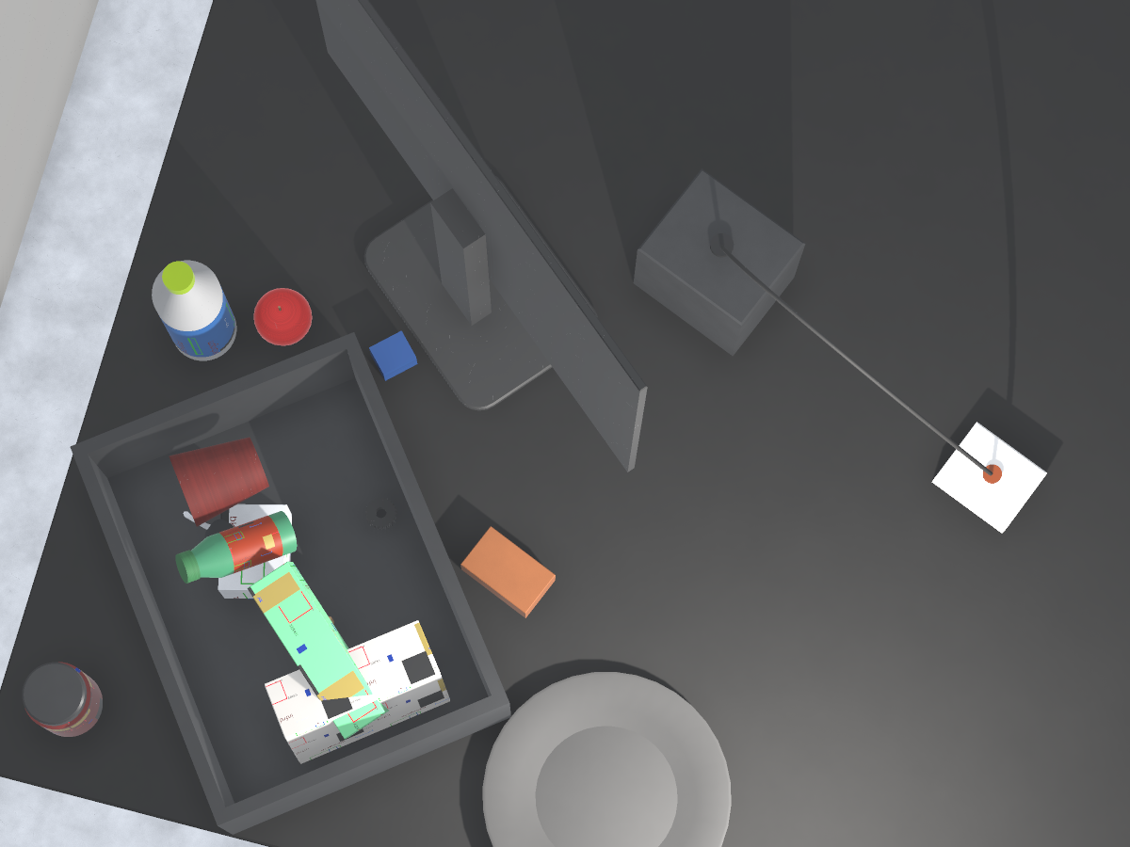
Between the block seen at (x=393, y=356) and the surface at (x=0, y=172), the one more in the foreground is the block seen at (x=393, y=356).
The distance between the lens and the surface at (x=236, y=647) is 8 ft.
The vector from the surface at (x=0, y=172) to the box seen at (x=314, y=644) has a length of 3 ft.
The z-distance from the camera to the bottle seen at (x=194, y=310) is 8 ft.
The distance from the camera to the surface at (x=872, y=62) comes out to 9 ft.
